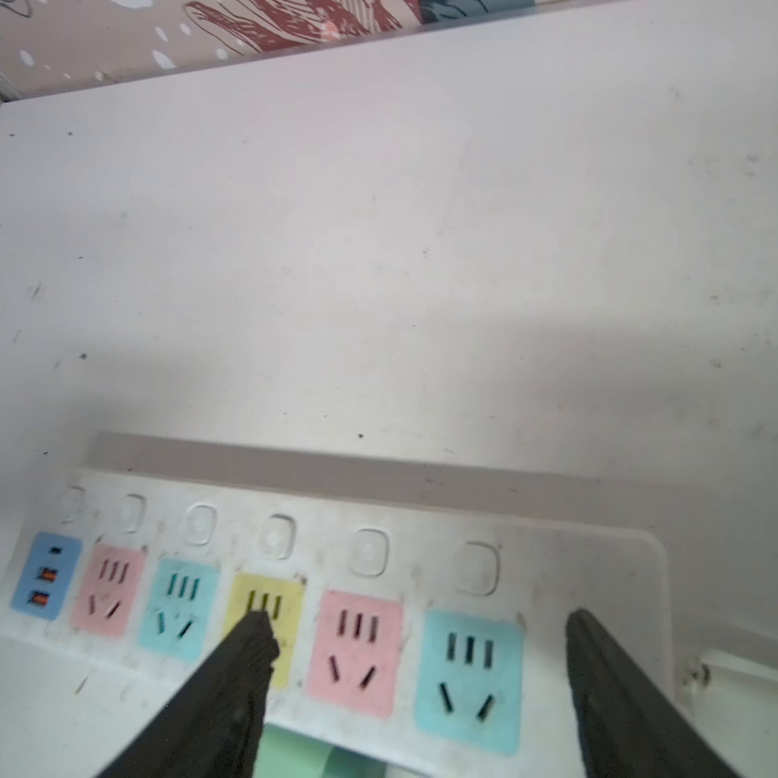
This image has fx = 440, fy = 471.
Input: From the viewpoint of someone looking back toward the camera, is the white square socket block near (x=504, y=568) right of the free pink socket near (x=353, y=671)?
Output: no
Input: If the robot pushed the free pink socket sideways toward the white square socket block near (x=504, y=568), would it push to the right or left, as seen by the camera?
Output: right
